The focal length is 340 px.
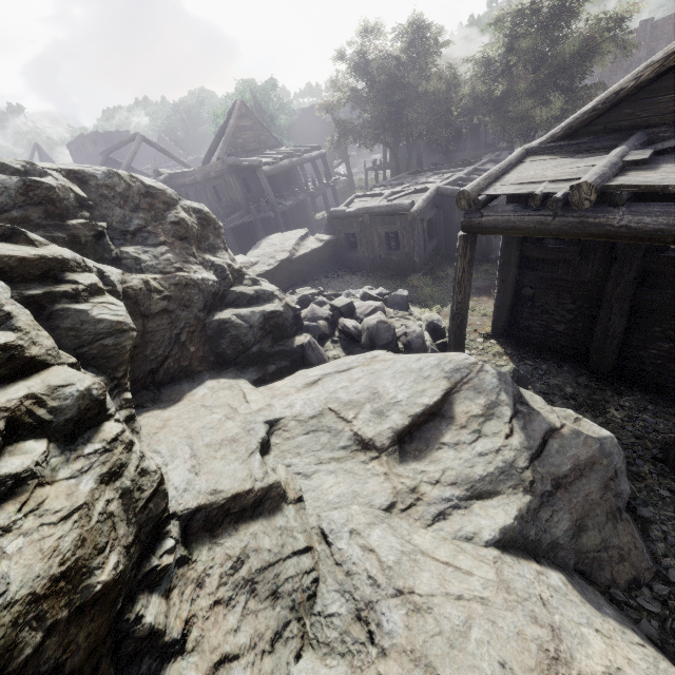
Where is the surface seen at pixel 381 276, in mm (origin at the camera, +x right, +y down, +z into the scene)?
(2041, -2827, 15734)

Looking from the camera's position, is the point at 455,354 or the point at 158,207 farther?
the point at 158,207

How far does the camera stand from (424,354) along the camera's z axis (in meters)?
6.95

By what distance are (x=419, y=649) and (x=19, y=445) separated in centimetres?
383

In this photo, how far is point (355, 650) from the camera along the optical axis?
3348 mm

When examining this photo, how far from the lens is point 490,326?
34.2ft

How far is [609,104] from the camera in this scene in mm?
6383

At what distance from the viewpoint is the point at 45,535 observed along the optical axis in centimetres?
225

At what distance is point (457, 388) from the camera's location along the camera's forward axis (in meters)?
6.17

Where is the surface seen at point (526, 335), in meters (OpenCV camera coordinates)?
(5.39, -0.05, 9.61)

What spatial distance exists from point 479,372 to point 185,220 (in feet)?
22.4

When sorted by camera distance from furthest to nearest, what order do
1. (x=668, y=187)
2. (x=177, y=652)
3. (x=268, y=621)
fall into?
(x=668, y=187) > (x=268, y=621) > (x=177, y=652)

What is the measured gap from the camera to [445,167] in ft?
68.6

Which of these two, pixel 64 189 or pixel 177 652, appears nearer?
pixel 177 652

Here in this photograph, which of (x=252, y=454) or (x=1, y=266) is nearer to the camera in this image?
(x=1, y=266)

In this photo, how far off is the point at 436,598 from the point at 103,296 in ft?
17.7

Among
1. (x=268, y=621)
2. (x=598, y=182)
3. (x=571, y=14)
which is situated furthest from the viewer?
(x=571, y=14)

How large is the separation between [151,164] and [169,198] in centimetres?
5074

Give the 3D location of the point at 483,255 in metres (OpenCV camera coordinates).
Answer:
(6.63, -3.71, 15.32)

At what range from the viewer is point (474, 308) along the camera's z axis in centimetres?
1157

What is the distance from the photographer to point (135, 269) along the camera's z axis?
243 inches

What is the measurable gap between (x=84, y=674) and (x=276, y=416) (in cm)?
379

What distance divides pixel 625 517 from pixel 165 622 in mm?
6245
